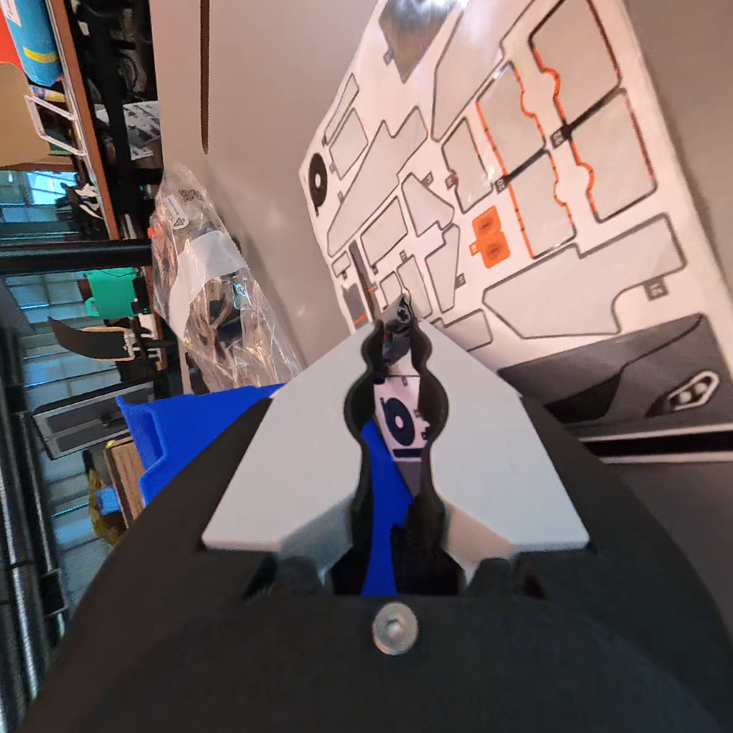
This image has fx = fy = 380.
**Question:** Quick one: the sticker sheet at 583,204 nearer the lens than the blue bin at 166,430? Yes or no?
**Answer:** Yes

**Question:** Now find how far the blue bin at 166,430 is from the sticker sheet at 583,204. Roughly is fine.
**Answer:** They're about 16 cm apart.

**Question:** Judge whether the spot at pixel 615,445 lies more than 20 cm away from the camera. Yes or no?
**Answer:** No

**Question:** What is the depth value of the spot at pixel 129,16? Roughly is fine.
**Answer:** Around 157 cm.

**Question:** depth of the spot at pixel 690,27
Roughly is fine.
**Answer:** It's about 6 cm away.

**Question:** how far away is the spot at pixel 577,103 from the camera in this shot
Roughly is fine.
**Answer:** It's about 8 cm away.

